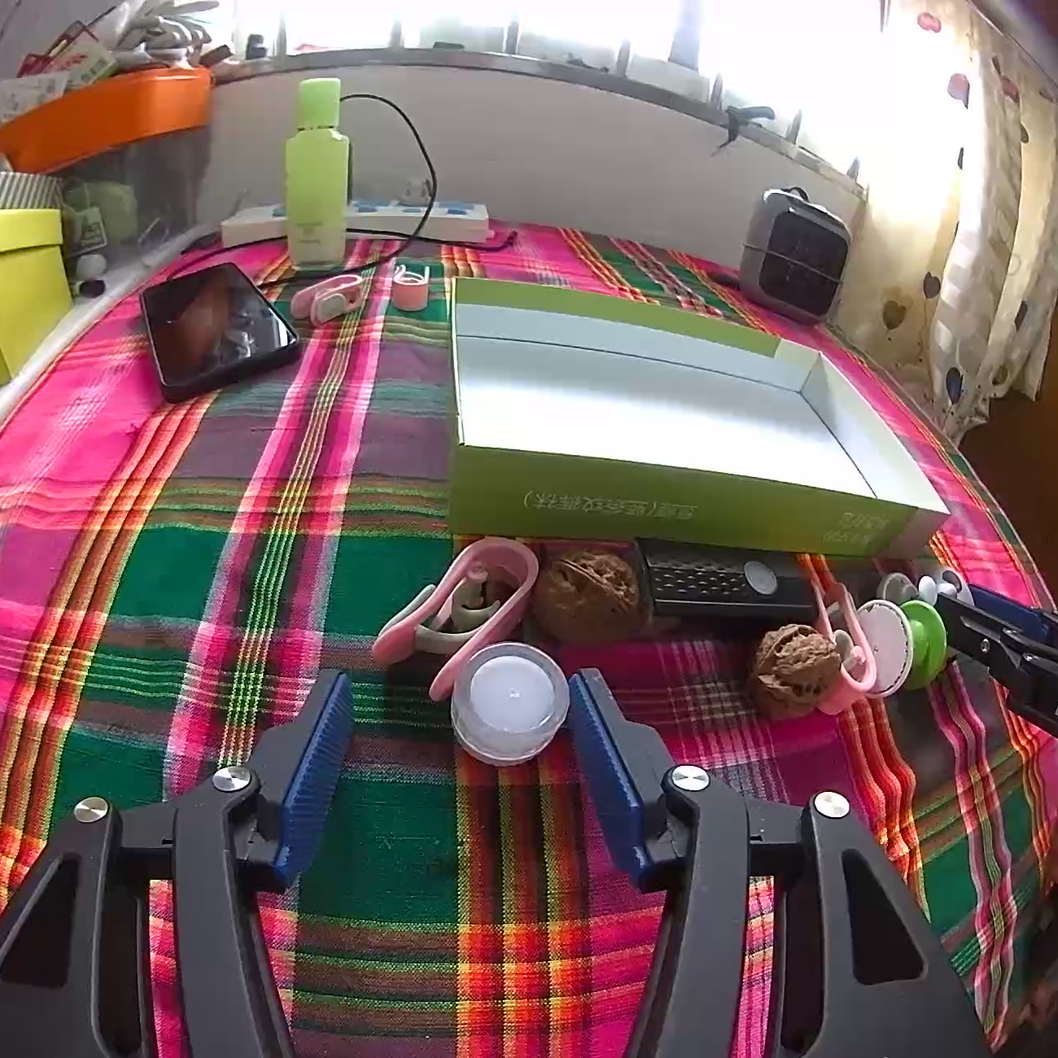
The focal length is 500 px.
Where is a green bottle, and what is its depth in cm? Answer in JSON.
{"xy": [317, 179], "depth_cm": 27.1}
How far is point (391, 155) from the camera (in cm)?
46.5
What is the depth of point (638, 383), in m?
0.238
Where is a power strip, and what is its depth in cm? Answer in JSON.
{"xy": [378, 220], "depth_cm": 37.3}
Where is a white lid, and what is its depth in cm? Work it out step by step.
Position in the image: (510, 702)
Edges: (470, 754), (544, 653)
Apparent size = √((544 - 470)² + (754 - 653)²) = 125 px
True size ≈ 3.0 cm
Distance = focal length · true size / apparent size = 500 · 3.0 / 125 = 12.0 cm
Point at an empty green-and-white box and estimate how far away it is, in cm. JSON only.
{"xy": [688, 504], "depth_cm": 15.0}
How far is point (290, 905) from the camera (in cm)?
9.0
